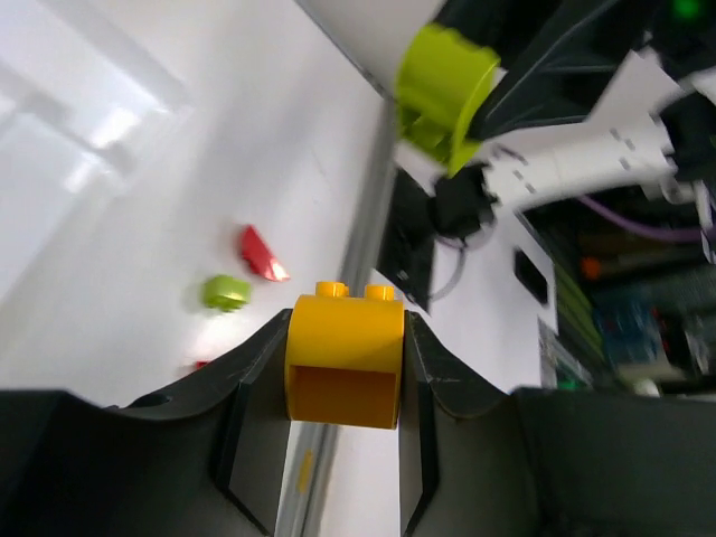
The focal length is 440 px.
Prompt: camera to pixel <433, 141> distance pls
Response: Approximately 6.9 inches.

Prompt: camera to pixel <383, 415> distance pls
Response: Approximately 5.0 inches.

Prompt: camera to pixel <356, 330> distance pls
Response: Approximately 4.7 inches.

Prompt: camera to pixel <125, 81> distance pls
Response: Approximately 15.4 inches.

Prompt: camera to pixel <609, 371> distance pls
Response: Approximately 163.3 inches.

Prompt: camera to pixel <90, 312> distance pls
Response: Approximately 12.6 inches.

